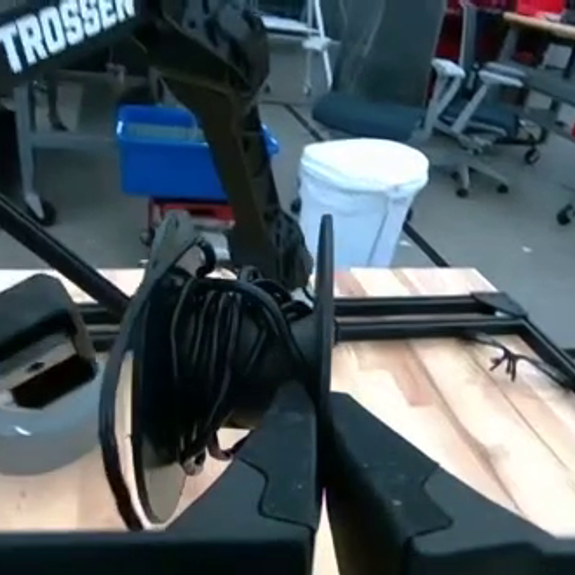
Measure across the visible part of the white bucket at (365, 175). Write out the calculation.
Physical size ≈ 37.3 cm
Edges: (302, 203), (412, 203)
Apparent size = 412 - 302 = 110 px
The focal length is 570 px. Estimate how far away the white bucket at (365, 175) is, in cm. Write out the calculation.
Distance from the camera = focal length * physical size / apparent size = 570 * 37.3 / 110 = 193.3 cm
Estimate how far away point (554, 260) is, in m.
2.905
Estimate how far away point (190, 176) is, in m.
2.023
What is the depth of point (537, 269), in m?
2.806
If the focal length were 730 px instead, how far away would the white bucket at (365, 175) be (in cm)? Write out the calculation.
Distance from the camera = focal length * physical size / apparent size = 730 * 37.3 / 110 = 247.5 cm
